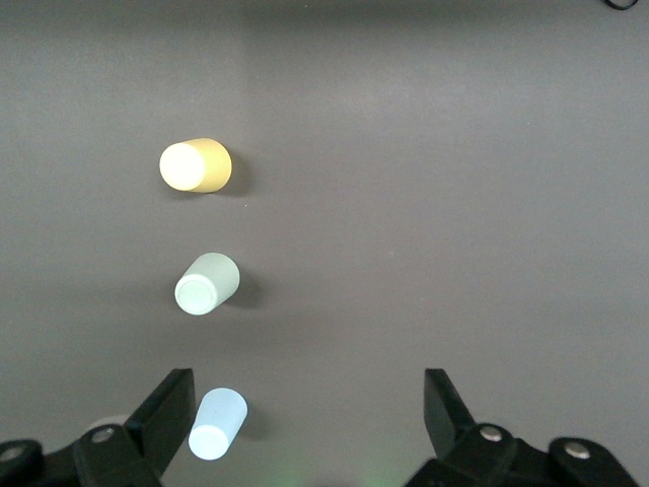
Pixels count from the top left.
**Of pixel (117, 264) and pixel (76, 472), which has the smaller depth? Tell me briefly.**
The closer one is pixel (76, 472).

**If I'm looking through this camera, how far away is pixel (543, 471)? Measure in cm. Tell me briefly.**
Close to 9.6 centimeters.

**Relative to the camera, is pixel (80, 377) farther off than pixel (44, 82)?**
Yes

